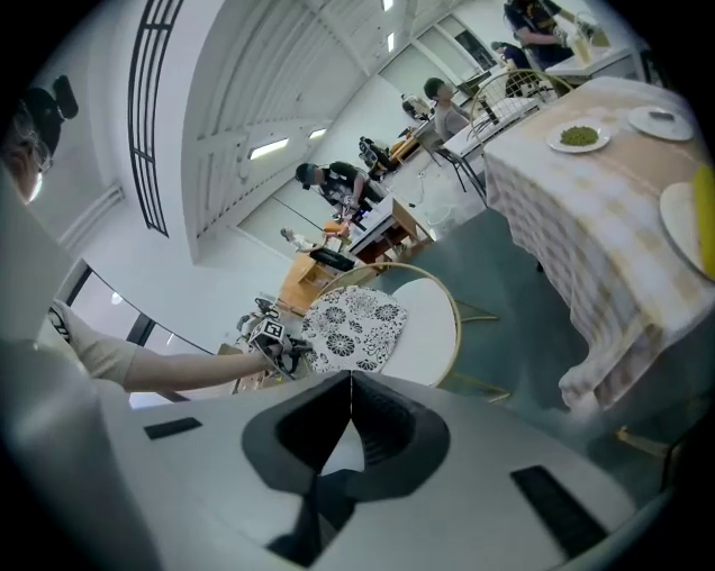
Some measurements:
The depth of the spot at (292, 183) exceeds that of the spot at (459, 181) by 2.74 m.
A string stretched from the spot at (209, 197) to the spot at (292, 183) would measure 3.16 m.
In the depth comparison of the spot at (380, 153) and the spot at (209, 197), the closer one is the spot at (209, 197).
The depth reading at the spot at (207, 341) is 2.16 m.
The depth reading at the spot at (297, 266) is 3.35 m.
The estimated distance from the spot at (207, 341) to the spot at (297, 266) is 2.16 m.
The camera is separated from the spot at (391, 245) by 1.64 m.
